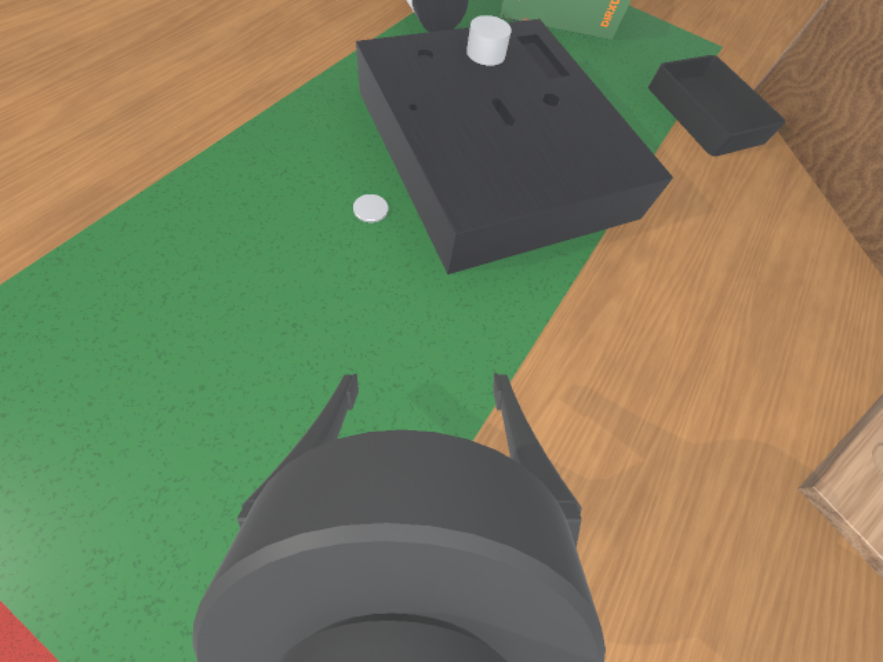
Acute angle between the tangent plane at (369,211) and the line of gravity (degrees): 89
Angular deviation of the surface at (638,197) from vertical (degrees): 0
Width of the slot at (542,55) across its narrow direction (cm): 1.7
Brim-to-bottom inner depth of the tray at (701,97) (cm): 1.6
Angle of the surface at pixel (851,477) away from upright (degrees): 90
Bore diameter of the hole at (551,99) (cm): 1.2
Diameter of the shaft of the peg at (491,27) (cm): 2.7
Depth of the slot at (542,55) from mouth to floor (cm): 0.6
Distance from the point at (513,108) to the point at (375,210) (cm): 10.9
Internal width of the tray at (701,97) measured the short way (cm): 5.8
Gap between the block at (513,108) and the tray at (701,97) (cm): 9.4
